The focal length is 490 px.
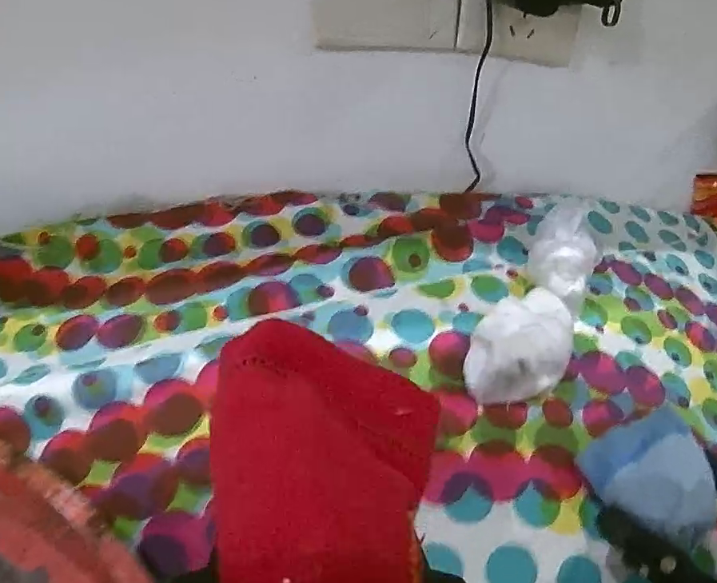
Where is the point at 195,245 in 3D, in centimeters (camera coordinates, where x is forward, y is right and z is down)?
(30.9, -10.5, -3.3)

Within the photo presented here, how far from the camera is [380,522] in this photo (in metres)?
0.076

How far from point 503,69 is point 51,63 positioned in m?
0.280

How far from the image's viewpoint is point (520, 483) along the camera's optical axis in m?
0.205

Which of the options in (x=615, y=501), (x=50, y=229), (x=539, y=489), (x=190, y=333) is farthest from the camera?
(x=50, y=229)

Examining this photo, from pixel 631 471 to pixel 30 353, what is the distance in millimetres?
323

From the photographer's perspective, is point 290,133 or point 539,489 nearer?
point 539,489

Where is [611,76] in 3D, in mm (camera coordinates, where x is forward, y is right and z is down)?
(307, 187, -169)

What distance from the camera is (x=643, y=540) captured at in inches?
6.28

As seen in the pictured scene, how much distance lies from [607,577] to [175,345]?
0.793 feet

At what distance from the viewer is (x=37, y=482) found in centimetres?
15.0

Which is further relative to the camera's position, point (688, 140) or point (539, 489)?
point (688, 140)

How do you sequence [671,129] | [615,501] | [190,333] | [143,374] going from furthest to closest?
[671,129] → [190,333] → [143,374] → [615,501]

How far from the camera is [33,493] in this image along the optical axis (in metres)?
0.151

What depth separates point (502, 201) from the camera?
14.18 inches

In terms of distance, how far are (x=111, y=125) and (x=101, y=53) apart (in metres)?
0.050

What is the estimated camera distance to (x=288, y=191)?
339 mm

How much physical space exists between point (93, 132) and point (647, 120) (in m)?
0.405

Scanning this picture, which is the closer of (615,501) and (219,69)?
(615,501)

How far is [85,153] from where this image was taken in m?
0.278

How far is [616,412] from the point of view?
0.236 meters

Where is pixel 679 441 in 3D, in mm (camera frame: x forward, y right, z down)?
(184, 150, 59)

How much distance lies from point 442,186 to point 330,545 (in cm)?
32.0
